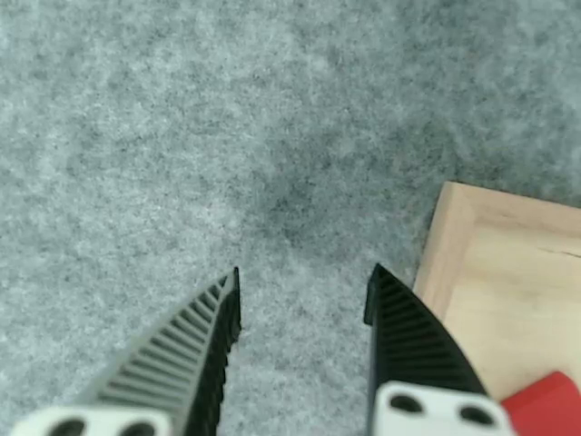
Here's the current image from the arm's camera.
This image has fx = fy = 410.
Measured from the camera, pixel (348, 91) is 5.0 inches away.
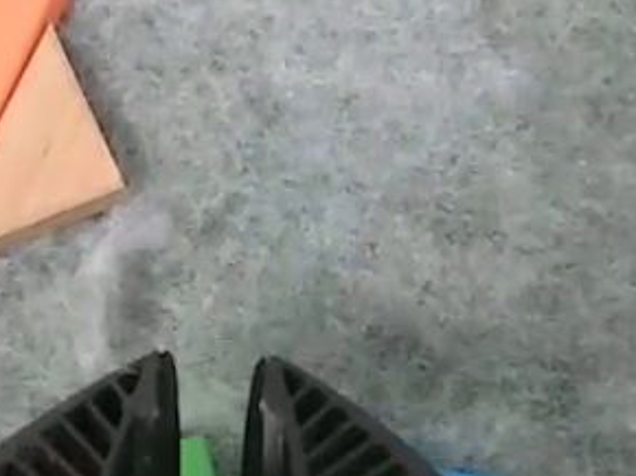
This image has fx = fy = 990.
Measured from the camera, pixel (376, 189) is 7.3 inches away.
